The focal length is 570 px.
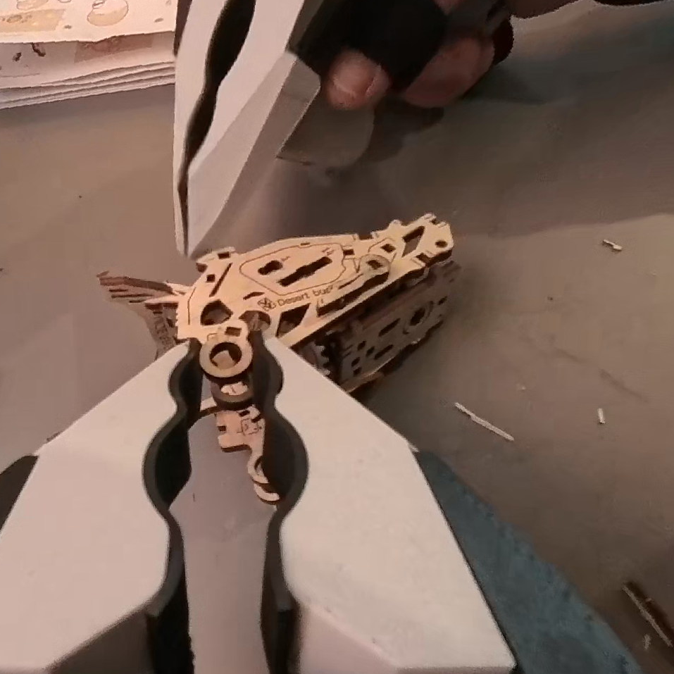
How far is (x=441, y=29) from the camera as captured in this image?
0.194 metres

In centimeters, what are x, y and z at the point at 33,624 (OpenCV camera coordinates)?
(-3.5, 3.4, 5.8)

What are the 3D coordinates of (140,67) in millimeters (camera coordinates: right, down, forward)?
(-94, -126, 272)

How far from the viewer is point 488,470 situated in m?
0.197

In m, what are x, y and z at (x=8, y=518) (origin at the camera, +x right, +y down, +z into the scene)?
(-0.047, 0.026, 0.072)

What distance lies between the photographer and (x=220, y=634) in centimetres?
17.3

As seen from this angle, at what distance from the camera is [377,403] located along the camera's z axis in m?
0.207

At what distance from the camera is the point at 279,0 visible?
164 millimetres

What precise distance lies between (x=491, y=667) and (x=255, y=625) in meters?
0.132

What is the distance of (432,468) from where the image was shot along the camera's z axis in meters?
0.094

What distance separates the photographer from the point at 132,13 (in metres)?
0.274

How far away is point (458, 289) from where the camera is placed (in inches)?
8.91

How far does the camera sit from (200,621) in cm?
17.4
